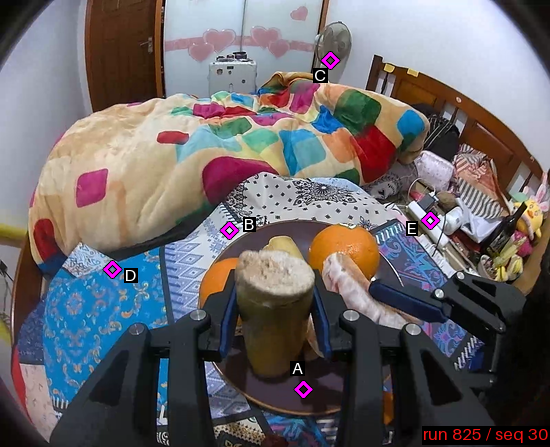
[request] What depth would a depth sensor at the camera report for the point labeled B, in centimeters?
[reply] 24.8 centimeters
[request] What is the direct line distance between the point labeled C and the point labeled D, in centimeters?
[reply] 187.2 centimeters
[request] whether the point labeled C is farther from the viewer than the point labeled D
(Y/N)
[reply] Y
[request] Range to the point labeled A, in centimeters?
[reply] 12.5 centimeters
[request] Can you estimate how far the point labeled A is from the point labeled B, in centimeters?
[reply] 18.8 centimeters
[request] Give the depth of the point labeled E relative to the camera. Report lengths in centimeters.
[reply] 53.4 centimeters
